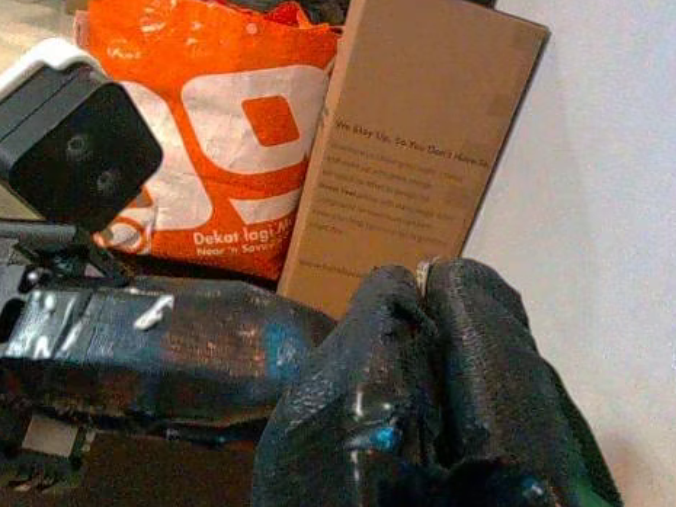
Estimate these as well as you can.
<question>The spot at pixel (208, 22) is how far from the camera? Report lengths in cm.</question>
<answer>It's roughly 63.4 centimetres from the lens.</answer>
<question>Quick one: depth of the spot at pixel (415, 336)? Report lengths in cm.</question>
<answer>The depth is 7.1 centimetres.</answer>
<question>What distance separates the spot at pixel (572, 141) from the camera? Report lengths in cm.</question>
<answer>Approximately 43.0 centimetres.</answer>
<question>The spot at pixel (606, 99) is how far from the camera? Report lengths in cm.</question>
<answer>The camera is 39.7 centimetres from the spot at pixel (606, 99).</answer>
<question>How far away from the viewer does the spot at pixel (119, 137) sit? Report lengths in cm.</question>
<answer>Roughly 16.4 centimetres from the viewpoint.</answer>
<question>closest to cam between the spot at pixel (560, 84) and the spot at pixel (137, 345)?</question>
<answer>The spot at pixel (137, 345), I think.</answer>
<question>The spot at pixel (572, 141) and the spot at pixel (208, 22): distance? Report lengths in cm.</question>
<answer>Around 41.4 centimetres, point to point.</answer>
